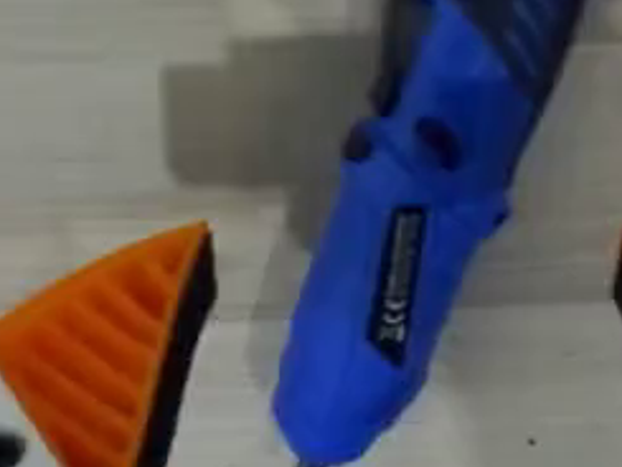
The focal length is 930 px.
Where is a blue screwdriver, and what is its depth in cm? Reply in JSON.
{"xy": [478, 29], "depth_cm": 25.4}
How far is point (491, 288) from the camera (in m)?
0.33
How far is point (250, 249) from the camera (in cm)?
31.5
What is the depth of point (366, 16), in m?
0.29
